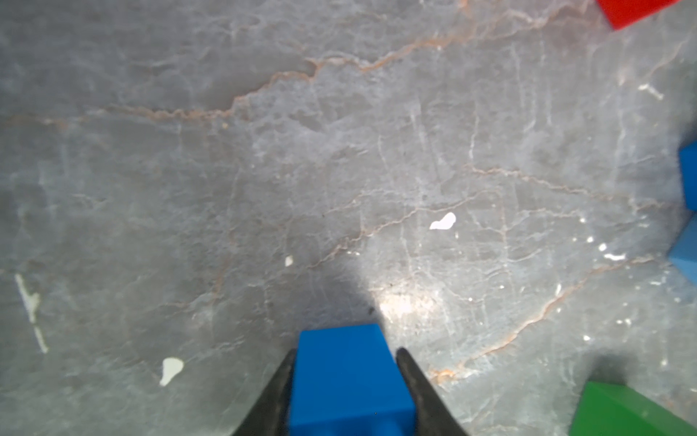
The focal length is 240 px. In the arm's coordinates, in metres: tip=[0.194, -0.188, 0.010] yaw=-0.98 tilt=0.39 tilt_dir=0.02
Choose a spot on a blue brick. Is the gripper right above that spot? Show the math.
Blue brick: at (349, 395)
Going straight down, the gripper lands at: (343, 349)
Offset right in the picture ≈ -0.006 m (as if seen from straight overhead; perspective puts the point's pixel right of the landing spot)
Offset up in the picture ≈ 0.010 m (as if seen from straight overhead; perspective puts the point's pixel below the landing spot)
Picture right, in the arm's axes = (cos(yaw), sin(yaw)) = (cos(-0.98), sin(-0.98)) = (0.557, -0.830)
Picture up, in the arm's axes = (-sin(yaw), cos(yaw)) = (0.830, 0.557)
Move = offset right * picture right + offset up * picture up = -0.006 * (0.557, -0.830) + 0.010 * (0.830, 0.557) = (0.005, 0.011) m
Goal = tip + move = (0.194, -0.188) + (0.005, 0.011) = (0.199, -0.177) m
Length of the move = sqrt(0.005^2 + 0.011^2) = 0.012 m
Lined up (within 0.02 m)? 0.012 < 0.02, so yes
